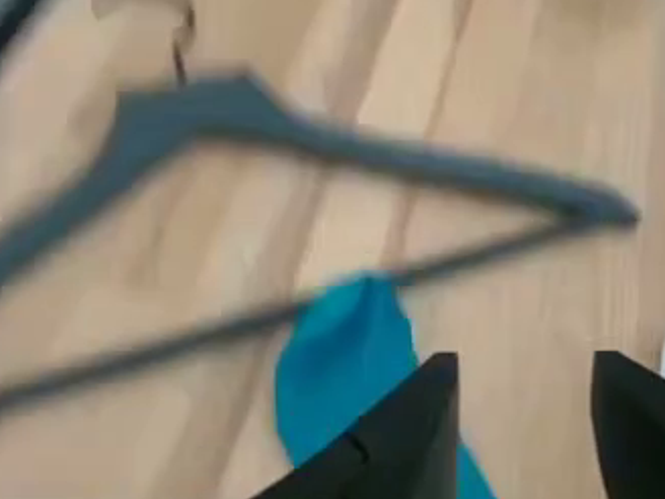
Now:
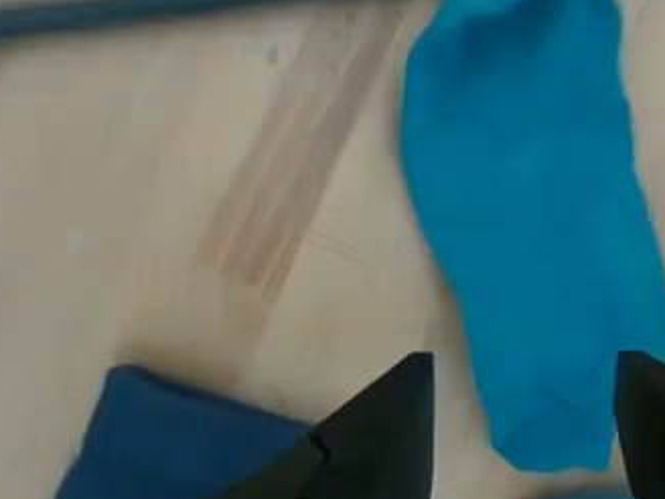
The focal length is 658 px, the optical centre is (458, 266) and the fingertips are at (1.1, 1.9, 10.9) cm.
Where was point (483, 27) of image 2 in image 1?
[320, 342]
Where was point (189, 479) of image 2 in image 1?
out of view
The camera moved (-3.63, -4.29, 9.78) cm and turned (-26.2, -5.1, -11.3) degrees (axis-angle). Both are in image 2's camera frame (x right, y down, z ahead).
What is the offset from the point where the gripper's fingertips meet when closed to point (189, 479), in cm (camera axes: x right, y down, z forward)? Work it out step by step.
Same point in image 1: out of view, so can't triangulate
Estimated depth ≈ 18.3 cm
Right of the camera = (x - centre x) · depth / focal length = (189 - 458) · 18.3 / 658 = -7.5 cm
Down from the camera = (y - centre y) · depth / focal length = (479 - 266) · 18.3 / 658 = 5.9 cm
From the fingertips = (right, down, depth) - fingertips = (-7.5, 5.9, 18.3) - (1.1, 1.9, 10.9) = (-8.6, 4.0, 7.4) cm
Would closing now pinch that exact spot? no
